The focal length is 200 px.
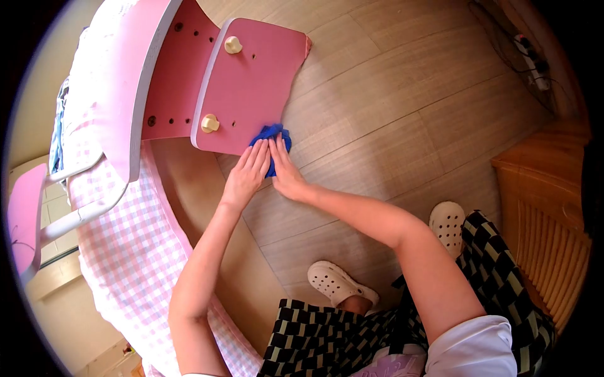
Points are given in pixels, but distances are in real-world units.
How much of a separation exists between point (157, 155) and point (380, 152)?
590 millimetres

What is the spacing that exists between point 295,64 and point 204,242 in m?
0.43

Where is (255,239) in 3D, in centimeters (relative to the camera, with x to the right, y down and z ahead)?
(-15.9, 17.1, 62.8)

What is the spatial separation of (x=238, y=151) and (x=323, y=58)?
0.32m

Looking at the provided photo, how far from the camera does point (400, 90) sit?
36.9 centimetres

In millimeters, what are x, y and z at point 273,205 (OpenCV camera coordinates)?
(-89, 48, 577)

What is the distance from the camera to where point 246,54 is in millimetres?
256

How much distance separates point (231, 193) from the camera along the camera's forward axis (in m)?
0.36

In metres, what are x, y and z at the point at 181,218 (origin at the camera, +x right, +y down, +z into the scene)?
(-0.306, 0.074, 0.417)

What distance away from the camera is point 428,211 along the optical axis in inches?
16.41

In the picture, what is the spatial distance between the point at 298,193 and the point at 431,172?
31.9cm

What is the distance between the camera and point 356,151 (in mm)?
449

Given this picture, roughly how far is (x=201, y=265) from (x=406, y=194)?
1.533ft

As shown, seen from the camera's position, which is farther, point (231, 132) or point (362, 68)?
point (362, 68)

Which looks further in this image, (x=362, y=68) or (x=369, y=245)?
(x=369, y=245)

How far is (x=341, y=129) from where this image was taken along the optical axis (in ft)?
1.47

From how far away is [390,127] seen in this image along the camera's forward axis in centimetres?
40.7

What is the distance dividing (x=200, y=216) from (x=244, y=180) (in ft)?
0.70

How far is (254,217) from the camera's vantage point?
613 mm

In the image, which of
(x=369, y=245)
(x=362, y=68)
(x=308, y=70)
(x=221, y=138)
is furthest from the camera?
(x=369, y=245)

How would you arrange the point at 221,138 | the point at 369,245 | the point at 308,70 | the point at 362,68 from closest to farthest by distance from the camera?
the point at 221,138 < the point at 362,68 < the point at 308,70 < the point at 369,245

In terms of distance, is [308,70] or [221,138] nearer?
[221,138]

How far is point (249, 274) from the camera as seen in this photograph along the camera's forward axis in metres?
0.55
